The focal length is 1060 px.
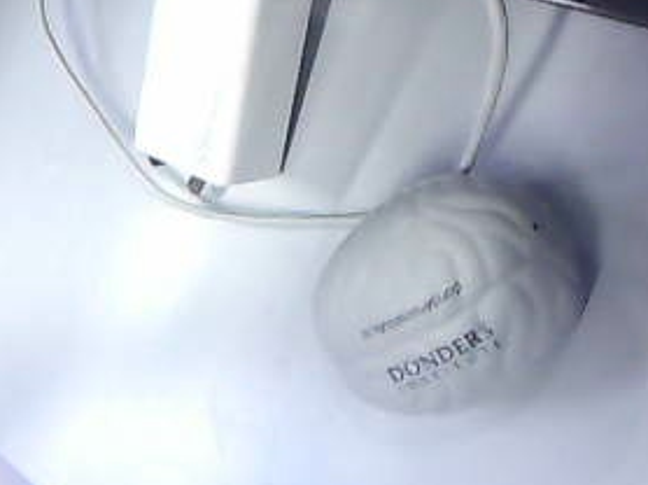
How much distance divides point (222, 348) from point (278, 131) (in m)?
0.08

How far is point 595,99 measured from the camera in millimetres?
297

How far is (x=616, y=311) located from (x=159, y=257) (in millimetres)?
165

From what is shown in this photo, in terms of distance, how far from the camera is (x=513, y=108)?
31.0 centimetres

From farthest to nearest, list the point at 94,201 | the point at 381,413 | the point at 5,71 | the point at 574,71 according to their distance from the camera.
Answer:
1. the point at 5,71
2. the point at 94,201
3. the point at 381,413
4. the point at 574,71

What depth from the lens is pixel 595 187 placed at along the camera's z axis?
296mm

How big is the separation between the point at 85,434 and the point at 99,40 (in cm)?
15.0

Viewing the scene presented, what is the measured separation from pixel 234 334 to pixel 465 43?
124mm

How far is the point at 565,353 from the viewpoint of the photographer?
0.30m

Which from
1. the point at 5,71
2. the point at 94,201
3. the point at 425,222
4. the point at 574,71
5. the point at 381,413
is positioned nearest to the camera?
the point at 425,222

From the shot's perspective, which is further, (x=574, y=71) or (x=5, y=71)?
(x=5, y=71)

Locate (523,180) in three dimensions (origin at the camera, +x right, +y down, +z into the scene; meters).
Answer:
(0.057, -0.018, 0.307)

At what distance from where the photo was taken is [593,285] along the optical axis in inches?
11.60

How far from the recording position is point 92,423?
394 mm

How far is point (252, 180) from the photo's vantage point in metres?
0.34

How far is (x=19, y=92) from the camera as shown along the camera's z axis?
0.43 meters

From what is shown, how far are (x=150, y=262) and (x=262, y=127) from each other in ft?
0.26

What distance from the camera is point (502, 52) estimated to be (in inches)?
11.76

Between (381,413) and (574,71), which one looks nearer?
(574,71)

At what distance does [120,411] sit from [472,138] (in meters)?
0.17

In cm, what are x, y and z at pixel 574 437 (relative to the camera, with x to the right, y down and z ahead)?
(6.7, 5.2, 29.6)

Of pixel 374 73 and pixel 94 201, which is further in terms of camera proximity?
pixel 94 201

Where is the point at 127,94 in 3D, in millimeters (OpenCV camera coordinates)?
(-75, -56, 395)
